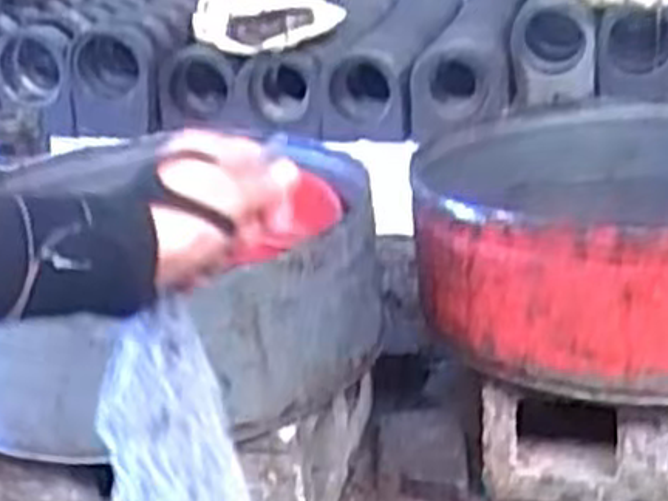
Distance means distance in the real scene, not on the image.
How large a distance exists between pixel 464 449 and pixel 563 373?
8.46 inches

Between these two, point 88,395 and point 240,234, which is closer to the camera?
point 240,234

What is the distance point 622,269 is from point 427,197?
0.254 m

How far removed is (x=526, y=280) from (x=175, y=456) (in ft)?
2.355

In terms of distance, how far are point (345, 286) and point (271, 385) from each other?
5.42 inches

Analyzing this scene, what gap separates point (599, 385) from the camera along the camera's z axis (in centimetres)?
118.9

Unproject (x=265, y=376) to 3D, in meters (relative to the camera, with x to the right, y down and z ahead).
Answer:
(-0.074, 0.136, 1.209)

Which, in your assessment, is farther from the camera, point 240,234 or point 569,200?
point 569,200

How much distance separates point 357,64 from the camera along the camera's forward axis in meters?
2.792

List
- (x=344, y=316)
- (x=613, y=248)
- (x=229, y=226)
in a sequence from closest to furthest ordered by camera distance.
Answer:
(x=229, y=226)
(x=613, y=248)
(x=344, y=316)

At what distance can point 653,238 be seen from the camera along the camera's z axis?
1.104 m

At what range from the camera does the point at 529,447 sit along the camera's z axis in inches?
54.88

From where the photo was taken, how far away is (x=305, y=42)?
111.32 inches

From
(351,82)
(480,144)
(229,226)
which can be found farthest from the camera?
(351,82)

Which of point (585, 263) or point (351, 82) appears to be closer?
point (585, 263)

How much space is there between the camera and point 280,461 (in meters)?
1.223

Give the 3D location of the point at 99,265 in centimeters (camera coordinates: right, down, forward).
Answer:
(-9.9, 0.6, 47.8)

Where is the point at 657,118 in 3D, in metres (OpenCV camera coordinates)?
(0.457, -0.186, 1.579)

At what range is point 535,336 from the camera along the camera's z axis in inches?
46.95

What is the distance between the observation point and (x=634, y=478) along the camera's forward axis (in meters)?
1.287

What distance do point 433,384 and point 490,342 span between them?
37.5 cm

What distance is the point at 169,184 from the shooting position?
0.524 metres

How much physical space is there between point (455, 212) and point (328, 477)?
375mm
